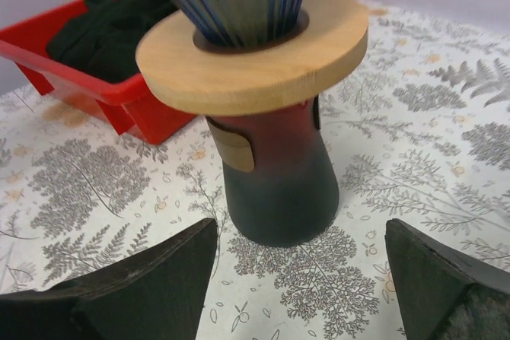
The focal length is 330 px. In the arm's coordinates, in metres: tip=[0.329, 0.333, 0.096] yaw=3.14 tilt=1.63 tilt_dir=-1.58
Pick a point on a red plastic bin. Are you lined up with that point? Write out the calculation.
Red plastic bin: at (122, 103)
Going straight down, the gripper lands at: (315, 308)
Gap right in the picture ~ -0.154 m
Gap up in the picture ~ 0.154 m
Picture right, in the arm's axes = (cos(yaw), sin(yaw)) = (cos(3.14), sin(3.14)) = (-1.000, 0.002)
Picture up, in the arm's axes = (-sin(yaw), cos(yaw)) = (-0.002, -1.000)
Move = gap right * picture right + gap up * picture up = -0.154 * (-1.000, 0.002) + 0.154 * (-0.002, -1.000) = (0.154, -0.154) m
Goal = tip + move = (0.329, 0.333) + (0.154, -0.154) = (0.483, 0.179) m
Length of the move = sqrt(0.154**2 + (-0.154)**2) = 0.218 m
Lined up (within 0.02 m)? 0.218 >= 0.02, so no
